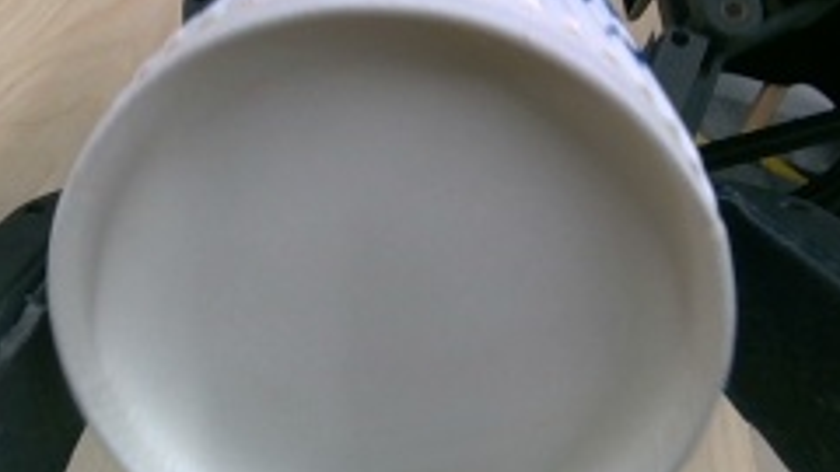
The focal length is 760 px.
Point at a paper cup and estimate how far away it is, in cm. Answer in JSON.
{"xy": [390, 291], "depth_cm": 6.5}
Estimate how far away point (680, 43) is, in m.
0.131
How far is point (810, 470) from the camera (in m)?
0.074
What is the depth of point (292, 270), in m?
0.065
